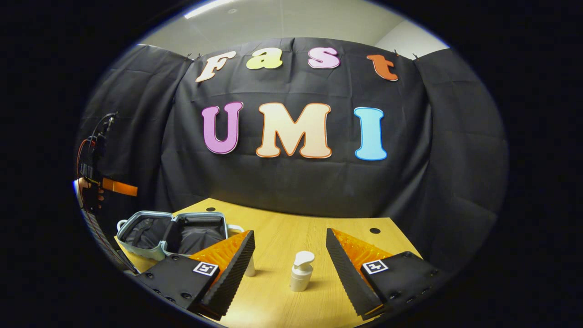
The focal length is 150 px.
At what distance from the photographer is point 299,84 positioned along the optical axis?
0.706 metres

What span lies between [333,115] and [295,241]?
2.276 ft

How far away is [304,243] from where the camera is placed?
0.507 metres

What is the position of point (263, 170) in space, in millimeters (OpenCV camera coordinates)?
(-144, 12, 729)

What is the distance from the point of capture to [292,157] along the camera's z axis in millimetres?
698

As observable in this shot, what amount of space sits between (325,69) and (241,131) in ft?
2.196

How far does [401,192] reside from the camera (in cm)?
64.8

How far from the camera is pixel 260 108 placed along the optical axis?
2.336ft

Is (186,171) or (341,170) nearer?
(341,170)

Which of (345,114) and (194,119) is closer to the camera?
(345,114)

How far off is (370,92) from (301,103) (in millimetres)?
416

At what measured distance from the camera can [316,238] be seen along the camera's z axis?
53.7 centimetres

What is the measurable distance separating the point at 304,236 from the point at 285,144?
0.494m

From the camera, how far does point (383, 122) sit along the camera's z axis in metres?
0.623

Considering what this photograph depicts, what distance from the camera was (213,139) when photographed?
73.4 centimetres

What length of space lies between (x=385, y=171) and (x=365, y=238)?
0.391 meters

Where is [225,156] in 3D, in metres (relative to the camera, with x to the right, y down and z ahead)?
(-0.369, -0.074, 0.747)

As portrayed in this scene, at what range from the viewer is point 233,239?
0.118 m

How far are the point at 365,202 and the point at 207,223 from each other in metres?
0.788

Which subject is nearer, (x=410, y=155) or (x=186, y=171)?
(x=410, y=155)

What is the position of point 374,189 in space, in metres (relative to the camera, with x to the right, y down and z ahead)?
(0.434, 0.125, 0.658)
